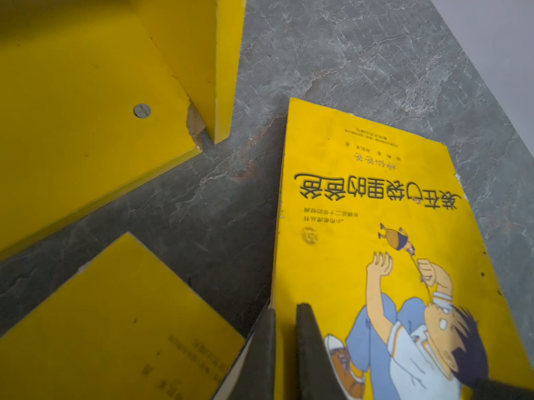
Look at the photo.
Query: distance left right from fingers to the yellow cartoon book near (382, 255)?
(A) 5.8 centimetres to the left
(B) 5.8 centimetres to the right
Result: B
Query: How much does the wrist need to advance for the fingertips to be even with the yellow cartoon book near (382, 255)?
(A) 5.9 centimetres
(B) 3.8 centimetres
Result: B
